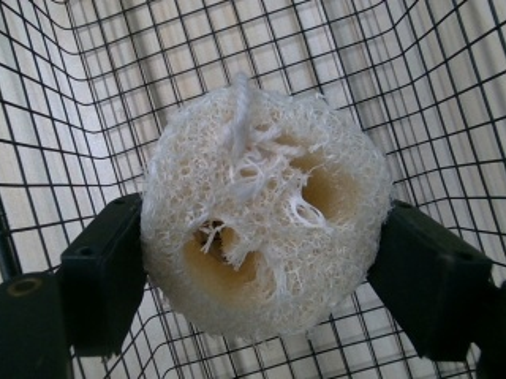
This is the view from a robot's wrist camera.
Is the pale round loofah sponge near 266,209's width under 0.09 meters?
Yes
